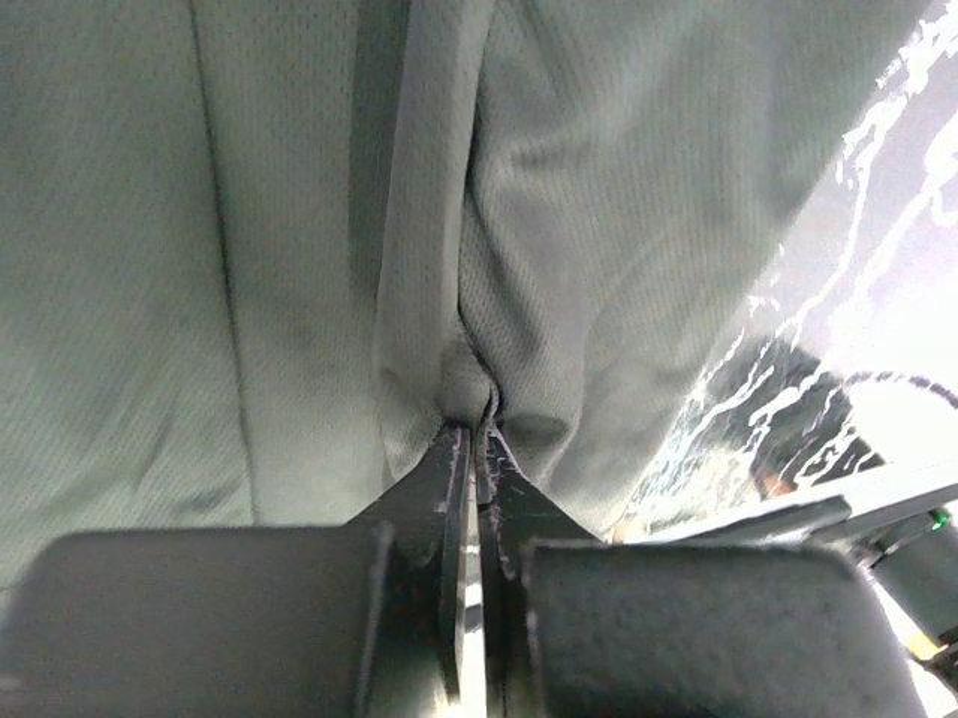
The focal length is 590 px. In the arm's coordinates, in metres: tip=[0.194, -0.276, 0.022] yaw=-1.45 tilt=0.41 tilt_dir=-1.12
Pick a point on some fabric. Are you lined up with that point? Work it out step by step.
Fabric: pixel (304, 225)
Where the gripper would land: (456, 406)
Error right in the image ≈ -0.029 m
Error up in the image ≈ 0.061 m
Image right, in the arm's axes = (cos(yaw), sin(yaw)) = (cos(-1.45), sin(-1.45)) = (0.121, -0.993)
Image up, in the arm's axes = (-sin(yaw), cos(yaw)) = (0.993, 0.121)
Move = error right * image right + error up * image up = -0.029 * (0.121, -0.993) + 0.061 * (0.993, 0.121) = (0.057, 0.036) m
Target = tip + move = (0.194, -0.276) + (0.057, 0.036) = (0.251, -0.240) m
Distance to move = sqrt(0.057^2 + 0.036^2) = 0.067 m
Lined up (within 0.02 m)? 0.067 >= 0.02, so no
